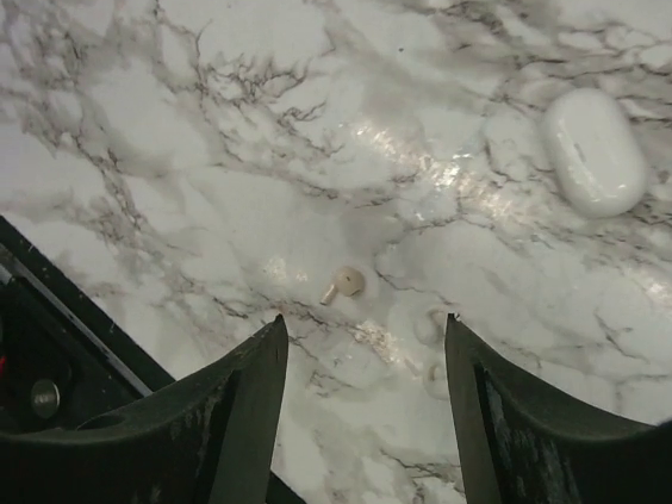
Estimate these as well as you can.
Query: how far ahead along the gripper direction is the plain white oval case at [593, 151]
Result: Around 0.109m
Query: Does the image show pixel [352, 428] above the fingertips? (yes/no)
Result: No
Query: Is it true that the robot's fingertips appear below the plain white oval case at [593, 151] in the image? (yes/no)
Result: Yes
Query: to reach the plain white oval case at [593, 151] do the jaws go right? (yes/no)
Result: Yes
